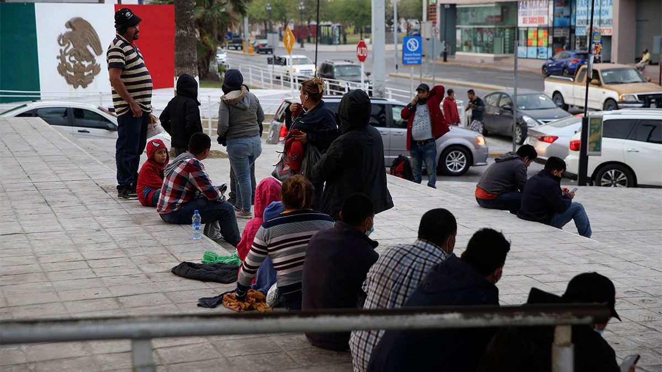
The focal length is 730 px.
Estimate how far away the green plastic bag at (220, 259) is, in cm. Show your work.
Edge pixels: (202, 257), (241, 261)
Physical size ≈ 34.6 cm
Size in the image = √((241 − 202)² + (261 − 257)²) = 39 px
Distance from the camera = focal length × physical size / size in the image = 730 × 34.6 / 39 = 647.6 cm
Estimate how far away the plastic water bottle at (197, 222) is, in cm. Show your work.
Edge pixels: (195, 209), (197, 239)
Physical size ≈ 30.0 cm
Size in the image = √((197 − 195)² + (239 − 209)²) = 30 px
Distance from the camera = focal length × physical size / size in the image = 730 × 30.0 / 30 = 730.0 cm
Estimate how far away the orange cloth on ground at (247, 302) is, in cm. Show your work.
Edge pixels: (222, 300), (266, 301)
Physical size ≈ 32.0 cm
Size in the image = √((266 − 222)² + (301 − 300)²) = 44 px
Distance from the camera = focal length × physical size / size in the image = 730 × 32.0 / 44 = 530.9 cm
